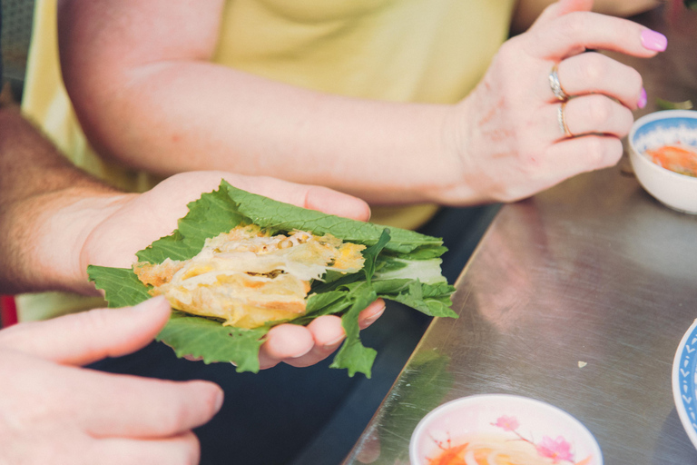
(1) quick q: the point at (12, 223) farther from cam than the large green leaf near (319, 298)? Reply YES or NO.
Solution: YES
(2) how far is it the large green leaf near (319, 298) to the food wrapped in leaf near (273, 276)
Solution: about 3.0 cm
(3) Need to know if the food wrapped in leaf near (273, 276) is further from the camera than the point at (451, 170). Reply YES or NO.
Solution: NO
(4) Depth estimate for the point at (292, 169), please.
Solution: about 50.0 cm
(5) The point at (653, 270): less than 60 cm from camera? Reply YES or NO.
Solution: YES
